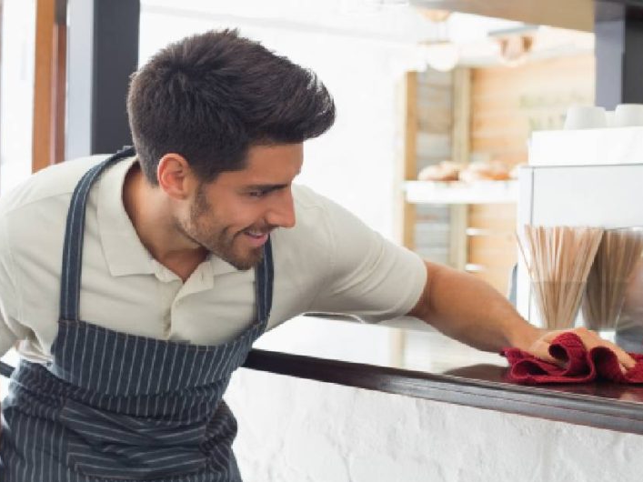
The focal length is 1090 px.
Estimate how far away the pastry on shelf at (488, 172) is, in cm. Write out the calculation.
Endpoints: (459, 172), (511, 170)
Actual size ≈ 28.1 cm
Size in pixels = sqrt((511 - 459)^2 + (172 - 170)^2) = 52 px
Depth = focal length * actual size / size in pixels = 1090 * 28.1 / 52 = 589.0 cm
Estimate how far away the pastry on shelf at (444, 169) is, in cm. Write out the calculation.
Endpoints: (419, 171), (462, 171)
Actual size ≈ 24.3 cm
Size in pixels = 462 - 419 = 43 px
Depth = focal length * actual size / size in pixels = 1090 * 24.3 / 43 = 616.0 cm
